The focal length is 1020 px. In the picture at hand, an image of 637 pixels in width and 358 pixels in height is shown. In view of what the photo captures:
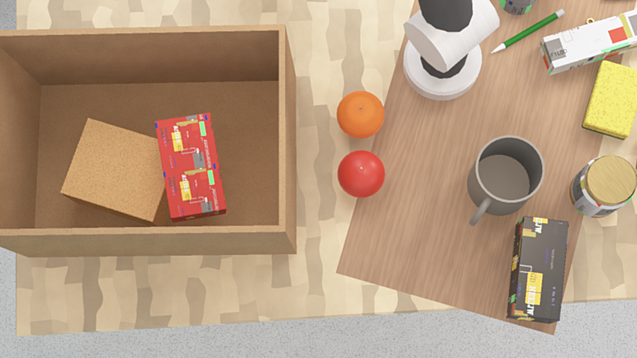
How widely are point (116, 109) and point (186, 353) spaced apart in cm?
89.9

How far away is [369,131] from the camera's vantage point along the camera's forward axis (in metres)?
1.418

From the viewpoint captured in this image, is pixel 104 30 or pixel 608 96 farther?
pixel 608 96

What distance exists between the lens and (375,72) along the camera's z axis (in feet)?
4.858

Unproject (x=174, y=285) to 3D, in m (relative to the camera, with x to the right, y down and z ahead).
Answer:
(-0.201, 0.150, 1.432)

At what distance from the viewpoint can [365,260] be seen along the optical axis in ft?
4.685

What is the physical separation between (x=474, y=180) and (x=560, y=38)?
0.834ft

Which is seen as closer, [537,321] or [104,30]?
[104,30]

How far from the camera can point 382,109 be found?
1424mm

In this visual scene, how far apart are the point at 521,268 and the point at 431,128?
0.248 m

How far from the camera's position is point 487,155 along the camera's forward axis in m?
1.436

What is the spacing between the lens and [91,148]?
1388mm

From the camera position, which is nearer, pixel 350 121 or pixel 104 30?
pixel 104 30

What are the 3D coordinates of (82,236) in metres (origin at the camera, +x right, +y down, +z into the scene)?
(-0.288, 0.071, 1.248)

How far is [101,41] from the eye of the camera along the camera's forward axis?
1.305 metres

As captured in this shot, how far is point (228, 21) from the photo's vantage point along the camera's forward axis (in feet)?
4.937

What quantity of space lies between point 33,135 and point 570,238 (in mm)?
770

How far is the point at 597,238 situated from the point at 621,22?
1.005 ft

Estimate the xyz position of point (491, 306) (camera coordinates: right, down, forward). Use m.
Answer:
(0.238, 0.176, 1.409)

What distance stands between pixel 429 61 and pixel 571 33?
0.787 ft

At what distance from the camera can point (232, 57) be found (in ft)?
4.510
